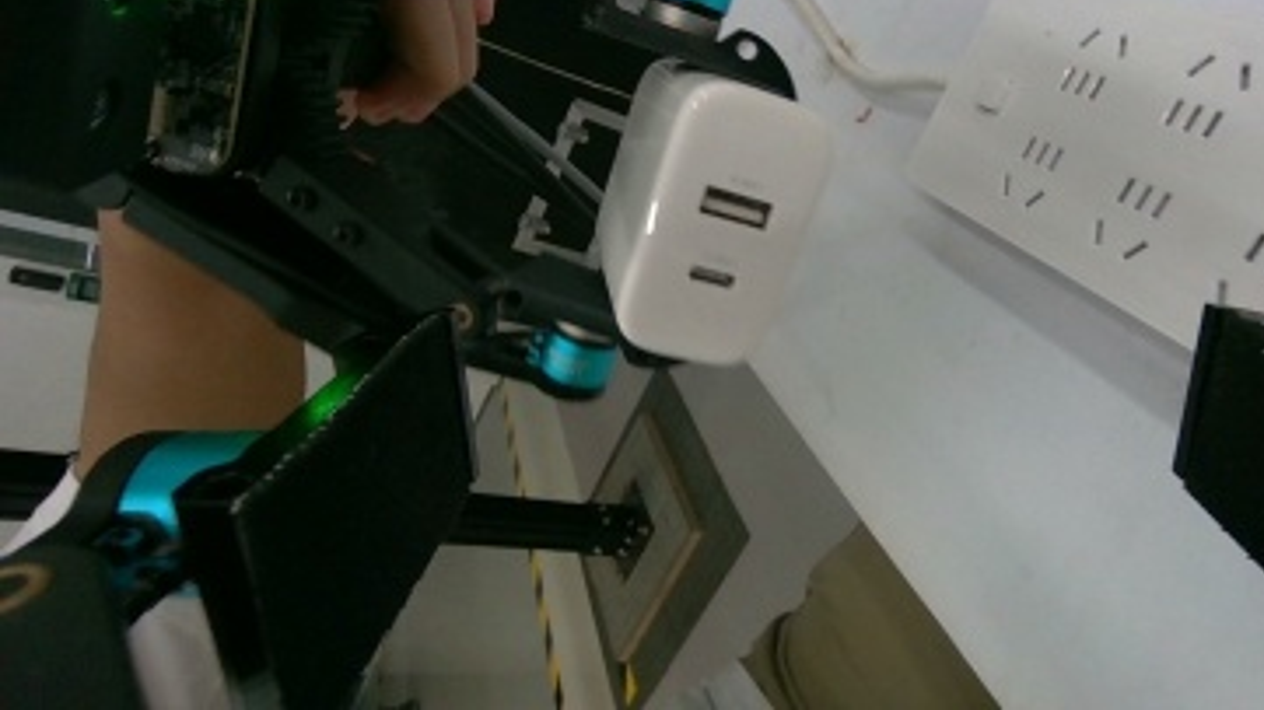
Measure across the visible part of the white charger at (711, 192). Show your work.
Real size ≈ 4.9 cm
Edges: (656, 352), (747, 88)
Apparent size = √((747 - 656)² + (352 - 88)²) = 279 px
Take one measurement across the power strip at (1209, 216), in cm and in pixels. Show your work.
Real size ≈ 9.1 cm
Edges: (1188, 343), (1244, 19)
Apparent size = √((1244 - 1188)² + (343 - 19)²) = 329 px
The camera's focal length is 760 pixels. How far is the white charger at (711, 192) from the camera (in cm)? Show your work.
Depth = focal length × real size / apparent size = 760 × 4.9 / 279 = 13.3 cm
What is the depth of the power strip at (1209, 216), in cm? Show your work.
Depth = focal length × real size / apparent size = 760 × 9.1 / 329 = 21.0 cm
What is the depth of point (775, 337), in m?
0.40
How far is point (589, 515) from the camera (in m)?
2.14
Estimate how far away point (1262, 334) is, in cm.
8.4
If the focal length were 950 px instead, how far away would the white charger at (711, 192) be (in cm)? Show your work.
Depth = focal length × real size / apparent size = 950 × 4.9 / 279 = 16.7 cm
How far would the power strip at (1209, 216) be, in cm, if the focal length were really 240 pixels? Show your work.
Depth = focal length × real size / apparent size = 240 × 9.1 / 329 = 6.6 cm
